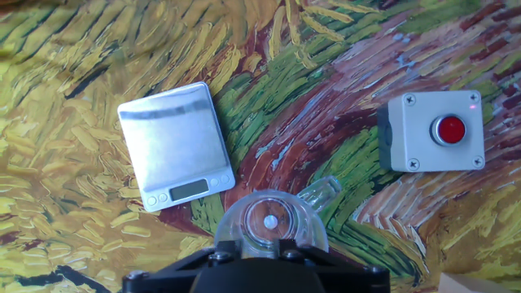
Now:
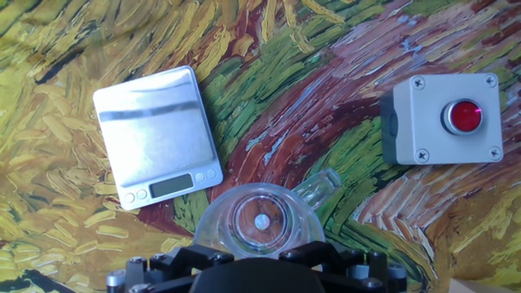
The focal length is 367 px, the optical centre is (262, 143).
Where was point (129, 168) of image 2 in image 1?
[150, 174]
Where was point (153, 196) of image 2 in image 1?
[173, 199]
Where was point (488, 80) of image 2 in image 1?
[472, 97]
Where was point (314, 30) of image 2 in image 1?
[316, 48]
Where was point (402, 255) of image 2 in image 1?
[397, 252]
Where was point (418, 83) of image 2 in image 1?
[409, 100]
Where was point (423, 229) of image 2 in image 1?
[416, 228]
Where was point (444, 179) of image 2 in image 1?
[435, 183]
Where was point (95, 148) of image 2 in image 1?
[120, 156]
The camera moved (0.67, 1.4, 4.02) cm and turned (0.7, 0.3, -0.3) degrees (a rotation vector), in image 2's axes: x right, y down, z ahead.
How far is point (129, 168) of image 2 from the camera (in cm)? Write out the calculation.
Same point in image 1: (150, 174)
Lens distortion: small
Without the rotation = (150, 174) rotated by (-0.7, -0.3, 0.3) degrees = (148, 178)
Parallax in x = 148 − 129 = 19 px
Pixels from centre = 148 − 262 = -114 px
Depth = (focal length × move right − pixels from centre × move ahead) / parallax = (367 × 0.67 − (-114) × 4.02) / 19 = (245.89 − (-458.28)) / 19 = 704.17 / 19 = 37.1 cm
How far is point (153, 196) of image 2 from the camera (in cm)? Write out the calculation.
Same point in image 1: (173, 199)
Lens distortion: small
Without the rotation = (173, 199) rotated by (-0.7, -0.3, 0.3) degrees = (170, 203)
Parallax in x = 170 − 153 = 17 px
Pixels from centre = 170 − 262 = -92 px
Depth = (focal length × move right − pixels from centre × move ahead) / parallax = (367 × 0.67 − (-92) × 4.02) / 17 = (245.89 − (-369.84)) / 17 = 615.73 / 17 = 36.2 cm
